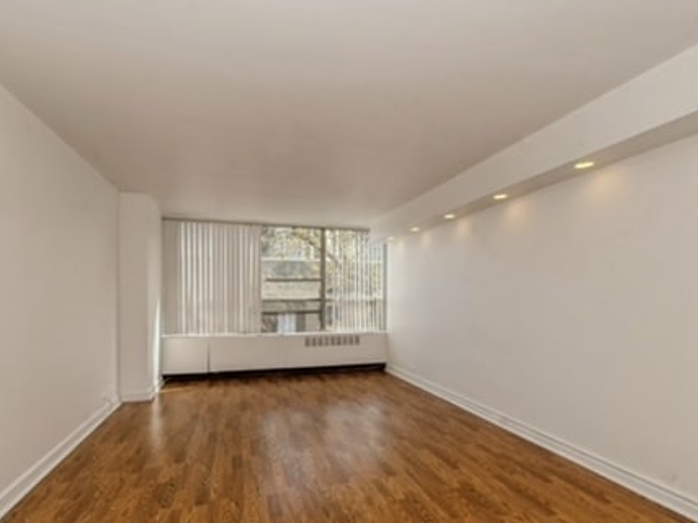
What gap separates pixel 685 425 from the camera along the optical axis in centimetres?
263

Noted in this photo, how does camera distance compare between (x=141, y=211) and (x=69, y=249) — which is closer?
(x=69, y=249)

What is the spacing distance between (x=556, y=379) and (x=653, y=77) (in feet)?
7.75

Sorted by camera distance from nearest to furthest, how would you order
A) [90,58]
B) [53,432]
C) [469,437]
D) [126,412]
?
[90,58], [53,432], [469,437], [126,412]

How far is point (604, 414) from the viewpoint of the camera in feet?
10.5

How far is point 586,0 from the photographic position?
1865 mm

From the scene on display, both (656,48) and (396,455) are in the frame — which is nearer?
(656,48)

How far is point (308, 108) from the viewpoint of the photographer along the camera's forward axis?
2.86m

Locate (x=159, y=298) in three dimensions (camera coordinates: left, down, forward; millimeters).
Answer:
(2797, 549, 6223)

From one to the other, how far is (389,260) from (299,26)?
5.50 meters

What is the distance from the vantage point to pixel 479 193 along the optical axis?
4.20m

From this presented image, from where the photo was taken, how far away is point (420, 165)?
166 inches

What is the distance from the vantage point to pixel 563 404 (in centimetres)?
356

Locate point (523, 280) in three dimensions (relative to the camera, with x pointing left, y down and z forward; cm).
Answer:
(-166, 18, 410)

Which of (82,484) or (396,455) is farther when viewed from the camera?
(396,455)

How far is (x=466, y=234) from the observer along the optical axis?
507 centimetres

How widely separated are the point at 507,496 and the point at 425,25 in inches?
112

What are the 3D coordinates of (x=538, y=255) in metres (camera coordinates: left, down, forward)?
(-1.73, -0.05, 3.94)

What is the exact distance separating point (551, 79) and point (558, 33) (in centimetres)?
49

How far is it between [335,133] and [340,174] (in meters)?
1.11

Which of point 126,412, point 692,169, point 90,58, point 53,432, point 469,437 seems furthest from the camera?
point 126,412

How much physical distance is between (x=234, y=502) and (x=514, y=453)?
2284mm

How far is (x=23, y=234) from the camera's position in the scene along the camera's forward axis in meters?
2.76
